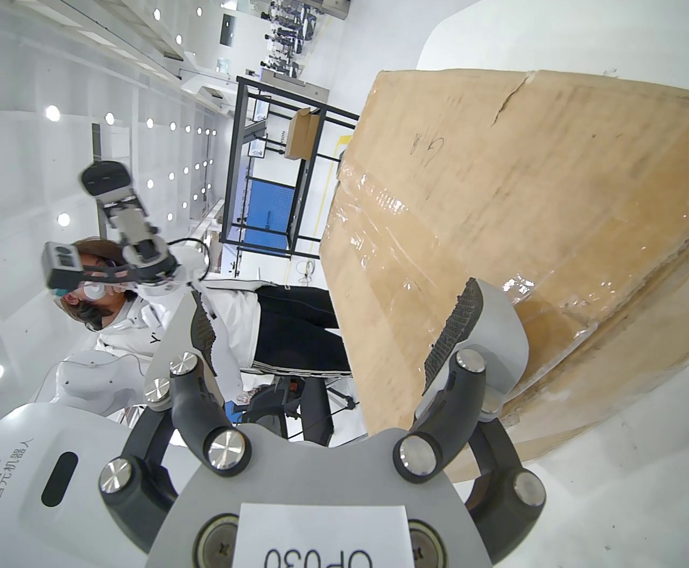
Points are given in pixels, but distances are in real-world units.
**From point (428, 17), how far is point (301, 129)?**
1.36 m

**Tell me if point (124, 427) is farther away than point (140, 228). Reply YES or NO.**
YES

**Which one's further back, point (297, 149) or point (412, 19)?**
point (412, 19)

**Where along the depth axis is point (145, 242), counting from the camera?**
0.32 m

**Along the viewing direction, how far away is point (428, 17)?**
1.58 m

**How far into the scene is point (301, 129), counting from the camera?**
1.24 m

